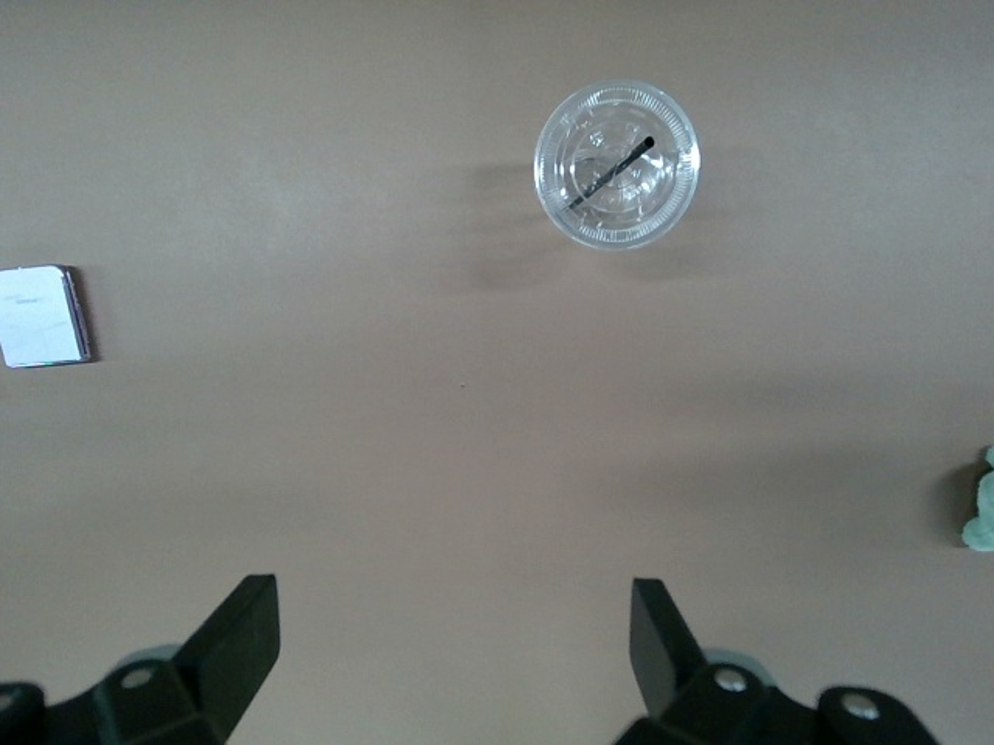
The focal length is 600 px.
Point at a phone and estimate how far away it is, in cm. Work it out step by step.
Location: (42, 315)
Opposite edges: (38, 265), (47, 364)
Size in pixels = √((47 − 38)² + (364 − 265)²) = 99 px
Real size ≈ 8.8 cm
Depth = focal length × real size / size in pixels = 600 × 8.8 / 99 = 53.3 cm
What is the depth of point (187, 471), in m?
0.562
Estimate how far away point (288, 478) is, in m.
0.558
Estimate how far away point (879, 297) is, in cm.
50.0
